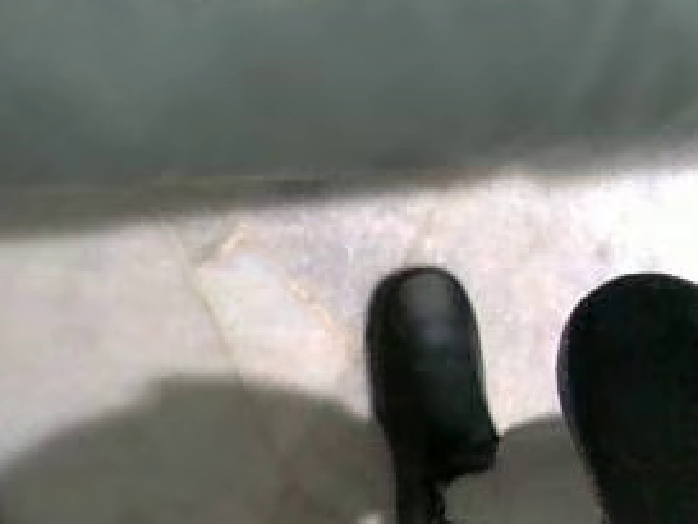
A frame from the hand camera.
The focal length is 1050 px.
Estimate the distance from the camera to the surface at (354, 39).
219 millimetres.
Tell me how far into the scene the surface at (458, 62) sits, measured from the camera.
232 millimetres.
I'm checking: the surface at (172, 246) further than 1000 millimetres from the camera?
No.
